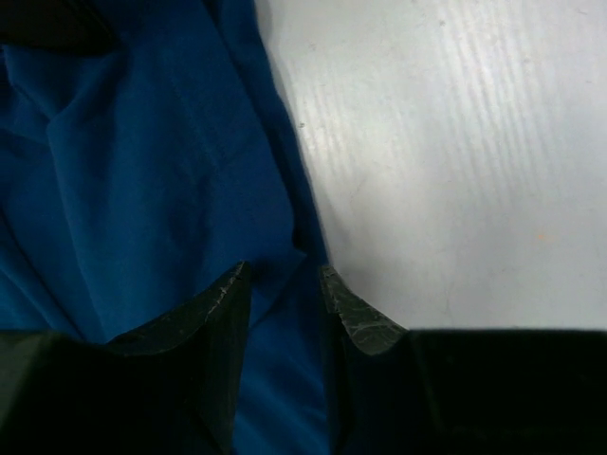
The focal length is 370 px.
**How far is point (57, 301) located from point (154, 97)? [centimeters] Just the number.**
11.8

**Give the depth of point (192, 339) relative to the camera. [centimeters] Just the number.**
7.7

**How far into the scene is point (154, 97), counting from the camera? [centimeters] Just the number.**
14.9

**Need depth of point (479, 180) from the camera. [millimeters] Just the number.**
148

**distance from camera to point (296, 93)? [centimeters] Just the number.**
16.0

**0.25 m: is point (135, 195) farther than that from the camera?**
nope

